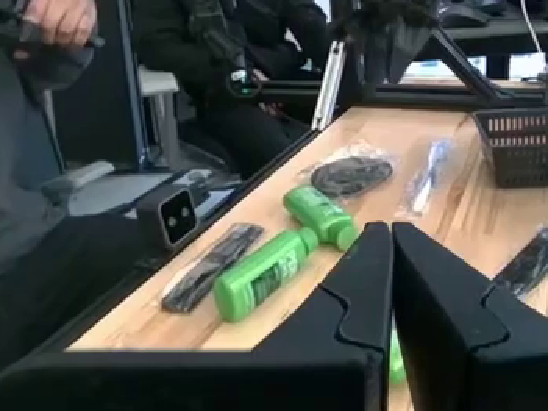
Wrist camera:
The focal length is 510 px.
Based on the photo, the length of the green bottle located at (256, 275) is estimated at 9.6 cm.
